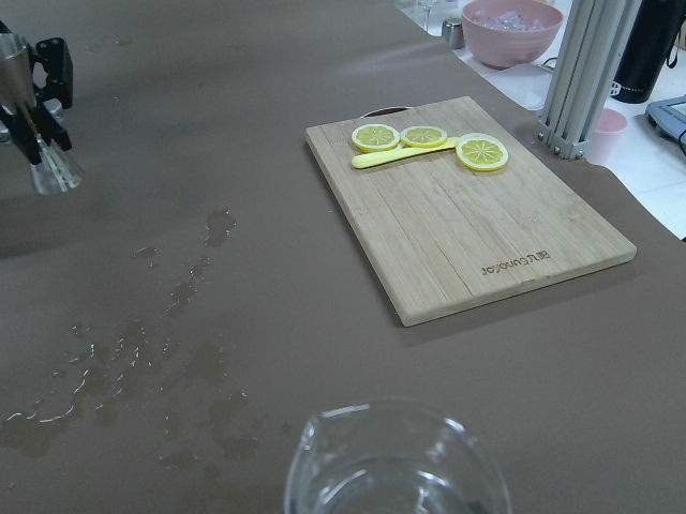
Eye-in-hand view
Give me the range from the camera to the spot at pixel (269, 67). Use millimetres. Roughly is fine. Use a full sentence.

The camera is separated from the spot at pixel (269, 67) by 817 mm.

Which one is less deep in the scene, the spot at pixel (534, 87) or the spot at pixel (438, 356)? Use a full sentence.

When the spot at pixel (534, 87) and the spot at pixel (438, 356) are compared by distance to the camera, the closer is the spot at pixel (438, 356).

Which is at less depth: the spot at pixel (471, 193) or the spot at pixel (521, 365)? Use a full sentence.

Between the spot at pixel (471, 193) and the spot at pixel (521, 365), the one more in the foreground is the spot at pixel (521, 365).

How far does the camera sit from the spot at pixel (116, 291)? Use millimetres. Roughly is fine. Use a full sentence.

From the viewpoint of this photo, the spot at pixel (116, 291) is 470 mm away.

